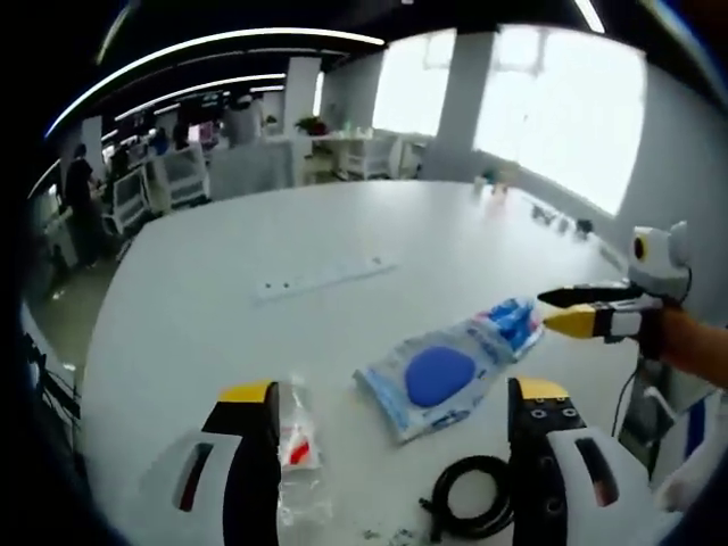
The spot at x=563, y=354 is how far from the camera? About 36.4 cm
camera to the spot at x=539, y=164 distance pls About 180.1 cm
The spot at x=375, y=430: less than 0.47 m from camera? Yes
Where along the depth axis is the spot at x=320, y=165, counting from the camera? About 412.7 cm
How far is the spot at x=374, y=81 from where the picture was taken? About 327.3 cm
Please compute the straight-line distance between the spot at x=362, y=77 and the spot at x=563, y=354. About 520.8 cm
